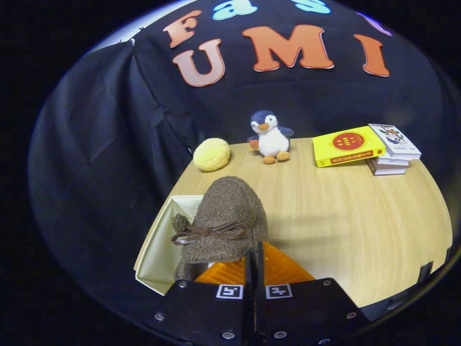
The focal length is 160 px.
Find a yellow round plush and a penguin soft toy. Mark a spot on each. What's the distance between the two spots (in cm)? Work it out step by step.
Yellow round plush: at (212, 154), depth ≈ 59.6 cm
Penguin soft toy: at (273, 133), depth ≈ 56.0 cm
Gap in the image plane ≈ 25.2 cm
Depth gap = 59.6 - 56.0 = 3.6 cm
Total distance = √(gap in the image plane² + depth gap²) = √(25.2² + 3.6²) = 25.5 cm
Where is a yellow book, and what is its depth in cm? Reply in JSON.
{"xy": [352, 144], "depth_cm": 47.4}
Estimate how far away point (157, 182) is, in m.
0.926
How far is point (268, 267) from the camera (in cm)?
9.1
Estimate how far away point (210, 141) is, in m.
0.626
